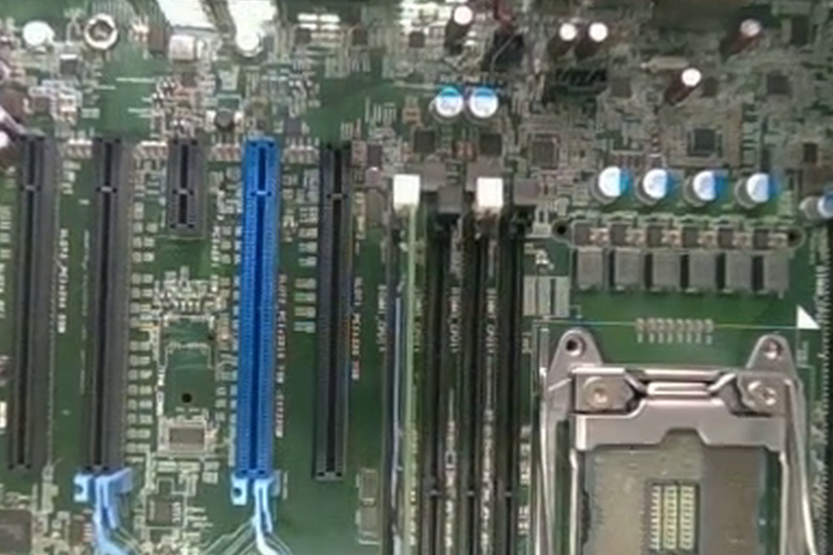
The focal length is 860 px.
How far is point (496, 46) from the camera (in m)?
0.23
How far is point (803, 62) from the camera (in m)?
0.25
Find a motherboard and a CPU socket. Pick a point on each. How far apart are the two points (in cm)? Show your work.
Motherboard: at (553, 310), depth ≈ 24.2 cm
CPU socket: at (673, 536), depth ≈ 23.9 cm
Difference in the image plane ≈ 7.2 cm
Depth difference = 24.2 - 23.9 = 0.3 cm
Straight-line distance = √(difference in the image plane² + depth difference²) = √(7.2² + 0.3²) = 7.2 cm
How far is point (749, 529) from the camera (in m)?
0.24
